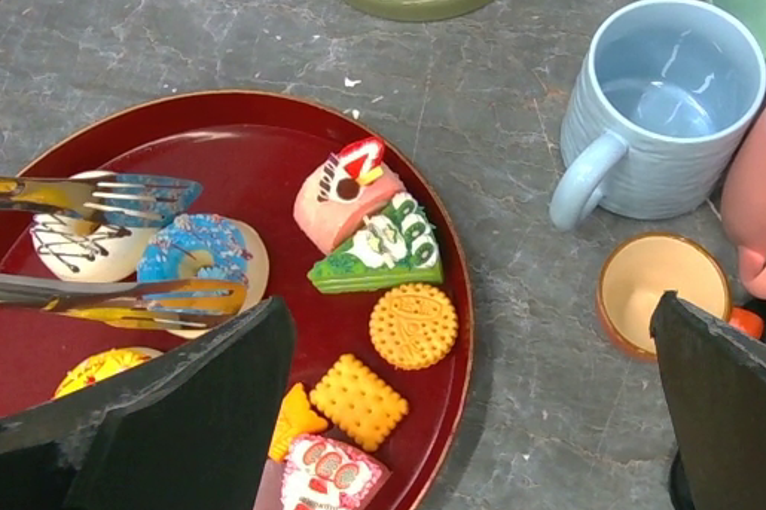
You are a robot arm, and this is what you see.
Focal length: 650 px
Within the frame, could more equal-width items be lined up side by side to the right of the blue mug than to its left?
No.
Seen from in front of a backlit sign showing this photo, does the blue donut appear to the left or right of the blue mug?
Left.
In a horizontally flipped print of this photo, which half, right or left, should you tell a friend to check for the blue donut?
Right.
